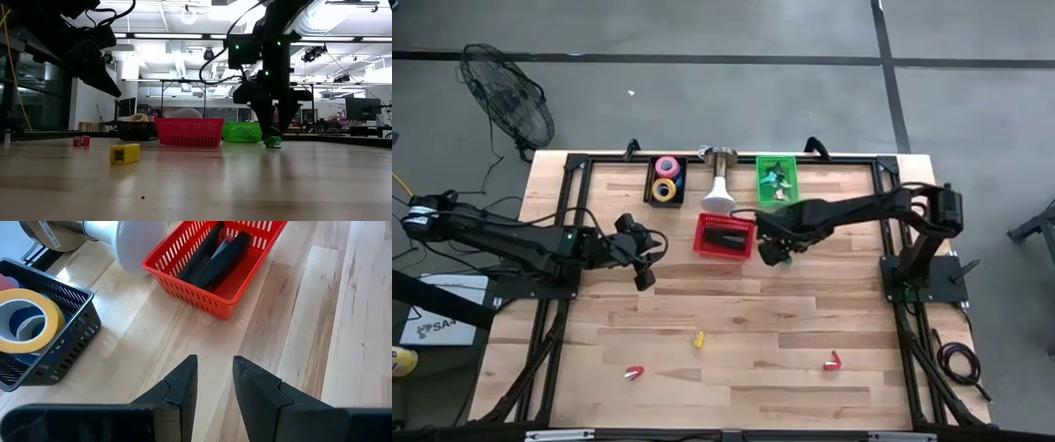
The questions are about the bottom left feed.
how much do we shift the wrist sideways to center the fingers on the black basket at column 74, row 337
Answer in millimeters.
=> left 143 mm
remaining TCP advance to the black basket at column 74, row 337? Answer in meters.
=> 0.100 m
